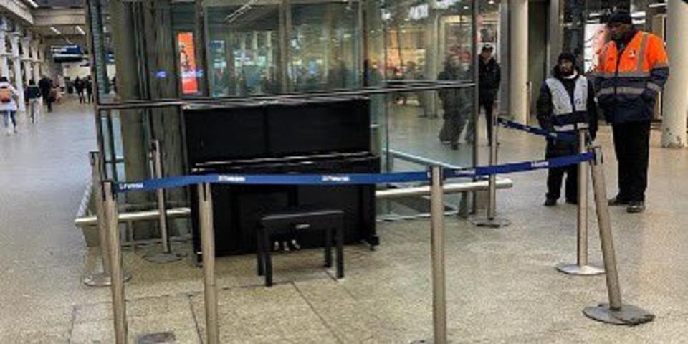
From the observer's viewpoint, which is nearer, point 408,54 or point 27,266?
point 27,266

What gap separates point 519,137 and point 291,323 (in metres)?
11.1

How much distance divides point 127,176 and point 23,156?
28.9ft

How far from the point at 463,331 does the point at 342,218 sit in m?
1.50

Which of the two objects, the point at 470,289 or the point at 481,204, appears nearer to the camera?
the point at 470,289

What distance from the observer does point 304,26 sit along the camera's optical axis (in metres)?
7.77

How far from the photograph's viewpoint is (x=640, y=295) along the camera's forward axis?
4840 millimetres

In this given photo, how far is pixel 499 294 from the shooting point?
197 inches

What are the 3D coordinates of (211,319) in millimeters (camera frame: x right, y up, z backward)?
(-714, -791, -3912)

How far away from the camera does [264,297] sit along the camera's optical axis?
5098 millimetres

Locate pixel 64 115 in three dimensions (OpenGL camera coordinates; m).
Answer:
(-11.92, 2.40, -31.08)

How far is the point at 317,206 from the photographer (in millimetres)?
5668

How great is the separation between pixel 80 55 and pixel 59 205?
53790mm

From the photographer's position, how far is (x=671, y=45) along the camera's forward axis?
466 inches

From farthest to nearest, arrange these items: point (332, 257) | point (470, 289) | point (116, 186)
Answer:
1. point (332, 257)
2. point (470, 289)
3. point (116, 186)

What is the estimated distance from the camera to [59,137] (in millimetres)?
19438

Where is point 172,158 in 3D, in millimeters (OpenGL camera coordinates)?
(-1701, 131, -7215)

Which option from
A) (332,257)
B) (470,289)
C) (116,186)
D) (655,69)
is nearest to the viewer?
(116,186)

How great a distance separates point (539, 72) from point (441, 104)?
1334 cm

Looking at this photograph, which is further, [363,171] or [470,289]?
[363,171]

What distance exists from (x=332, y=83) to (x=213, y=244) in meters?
4.12

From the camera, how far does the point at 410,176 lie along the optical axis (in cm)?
421

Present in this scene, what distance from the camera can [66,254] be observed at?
6.64 meters
